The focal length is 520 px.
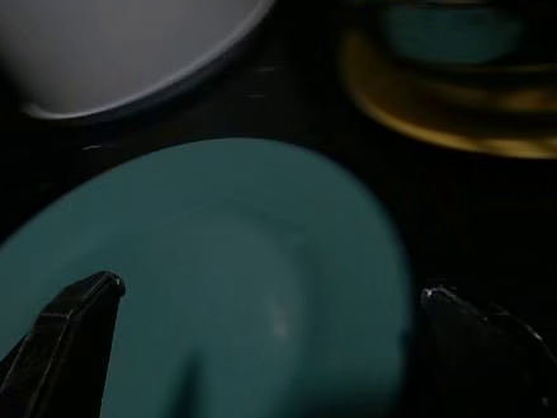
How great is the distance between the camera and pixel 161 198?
0.855 ft

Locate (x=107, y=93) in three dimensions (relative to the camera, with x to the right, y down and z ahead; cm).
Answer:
(-12.3, -8.3, 36.4)

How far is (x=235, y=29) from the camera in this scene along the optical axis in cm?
36.7

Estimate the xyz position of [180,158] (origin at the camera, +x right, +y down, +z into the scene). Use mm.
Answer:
(-53, -27, 273)

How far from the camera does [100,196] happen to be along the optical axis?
0.915ft

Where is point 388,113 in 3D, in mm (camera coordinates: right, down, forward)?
(48, -42, 234)

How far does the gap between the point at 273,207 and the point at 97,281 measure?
130mm

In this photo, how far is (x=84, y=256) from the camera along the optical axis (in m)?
0.256

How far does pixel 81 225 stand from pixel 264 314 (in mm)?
135

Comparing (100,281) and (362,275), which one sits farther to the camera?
(362,275)

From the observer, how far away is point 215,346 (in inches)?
7.28

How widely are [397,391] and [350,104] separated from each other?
16.9cm

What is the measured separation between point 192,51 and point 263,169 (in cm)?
15.7

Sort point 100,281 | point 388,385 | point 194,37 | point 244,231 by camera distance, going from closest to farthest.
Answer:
point 100,281 < point 388,385 < point 244,231 < point 194,37

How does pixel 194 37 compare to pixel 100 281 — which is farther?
pixel 194 37

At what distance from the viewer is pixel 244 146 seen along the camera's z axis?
0.258m

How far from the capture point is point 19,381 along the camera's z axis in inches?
2.69

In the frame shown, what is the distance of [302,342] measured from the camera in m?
0.171

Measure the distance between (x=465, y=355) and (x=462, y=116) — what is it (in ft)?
0.500

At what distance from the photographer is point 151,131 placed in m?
0.347

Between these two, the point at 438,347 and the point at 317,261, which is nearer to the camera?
the point at 438,347

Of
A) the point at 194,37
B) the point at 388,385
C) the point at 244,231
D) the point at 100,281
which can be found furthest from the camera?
the point at 194,37

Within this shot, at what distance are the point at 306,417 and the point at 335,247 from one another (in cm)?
6.4
